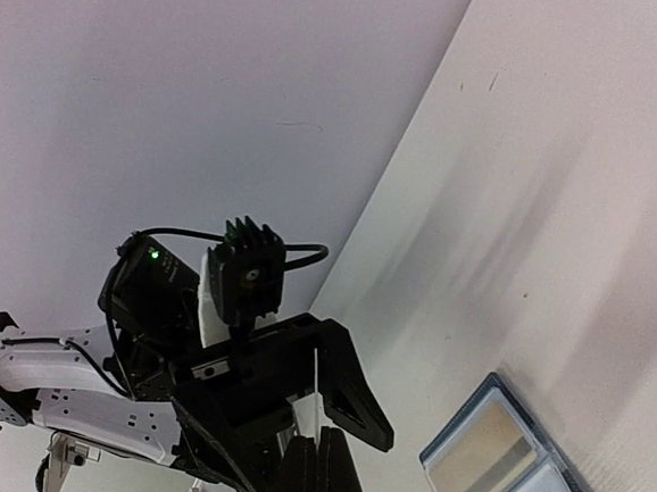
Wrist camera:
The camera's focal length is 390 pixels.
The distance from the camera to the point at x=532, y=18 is 0.364 metres.
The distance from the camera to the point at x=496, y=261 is 0.319 metres.
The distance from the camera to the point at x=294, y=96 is 0.526 metres.
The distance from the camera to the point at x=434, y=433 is 0.301 metres.
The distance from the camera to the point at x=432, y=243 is 0.411 metres.
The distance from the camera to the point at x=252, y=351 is 0.219 metres.
